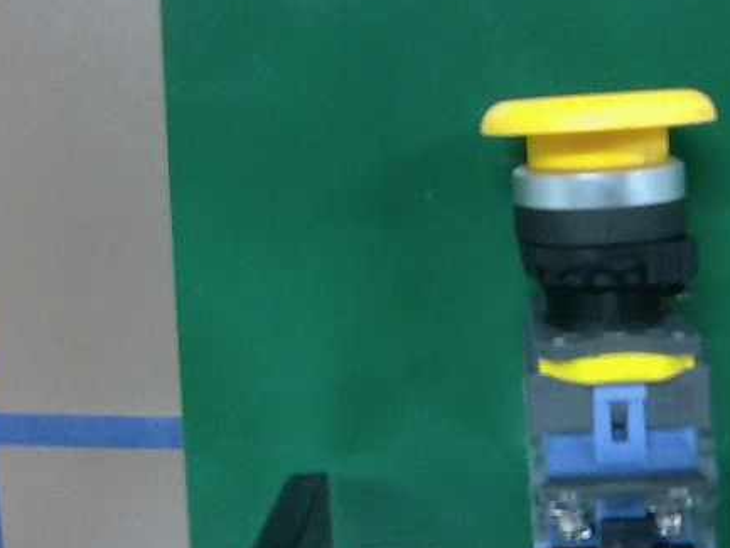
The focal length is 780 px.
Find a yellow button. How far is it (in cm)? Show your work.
Location: (599, 117)
Endpoints: (596, 93), (601, 169)
Span in the image = sqrt((601 - 596)^2 + (169 - 93)^2) = 76 px
Real span: about 1.3 cm
Depth = focal length * real span / span in the image = 780 * 1.3 / 76 = 13.3 cm
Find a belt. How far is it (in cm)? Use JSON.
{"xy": [349, 63], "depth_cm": 14.5}
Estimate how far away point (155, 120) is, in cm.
22.0
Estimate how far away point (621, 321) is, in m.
0.13
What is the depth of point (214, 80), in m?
0.14
